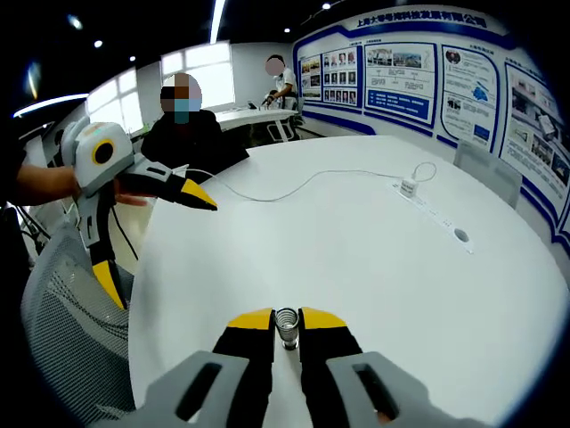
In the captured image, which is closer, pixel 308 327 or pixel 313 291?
pixel 308 327

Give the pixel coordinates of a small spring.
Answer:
[285,327]

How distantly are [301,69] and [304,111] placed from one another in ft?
3.56

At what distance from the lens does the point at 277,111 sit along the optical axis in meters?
2.08

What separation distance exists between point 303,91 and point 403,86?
2.74 metres

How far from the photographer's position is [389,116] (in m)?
1.93

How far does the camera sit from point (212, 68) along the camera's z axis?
116.29 inches

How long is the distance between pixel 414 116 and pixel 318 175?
6.927 ft

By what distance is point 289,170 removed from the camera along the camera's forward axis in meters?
0.50

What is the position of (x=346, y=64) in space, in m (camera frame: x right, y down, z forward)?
(0.927, -2.502, 2.123)

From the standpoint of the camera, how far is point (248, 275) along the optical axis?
240mm

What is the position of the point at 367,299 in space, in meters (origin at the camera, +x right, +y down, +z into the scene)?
(0.097, 0.095, 0.201)

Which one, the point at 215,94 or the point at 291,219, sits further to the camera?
the point at 215,94

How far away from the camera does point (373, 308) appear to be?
190 mm

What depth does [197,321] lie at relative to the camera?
18.3cm

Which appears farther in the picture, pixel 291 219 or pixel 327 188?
pixel 327 188

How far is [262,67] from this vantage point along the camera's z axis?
330.3cm

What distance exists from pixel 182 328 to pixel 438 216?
50.2 centimetres
